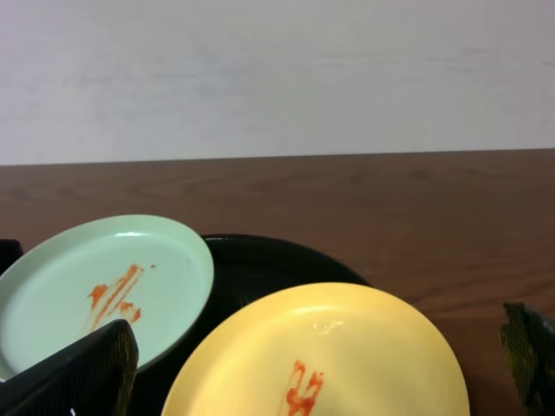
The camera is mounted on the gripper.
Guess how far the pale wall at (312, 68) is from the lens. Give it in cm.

53.5 centimeters.

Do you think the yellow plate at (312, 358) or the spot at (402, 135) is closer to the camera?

The yellow plate at (312, 358).

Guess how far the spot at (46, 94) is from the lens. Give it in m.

0.610 meters.

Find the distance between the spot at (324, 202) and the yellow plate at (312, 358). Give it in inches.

9.8 inches.

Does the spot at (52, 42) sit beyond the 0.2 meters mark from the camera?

Yes.

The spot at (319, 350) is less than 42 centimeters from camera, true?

Yes.

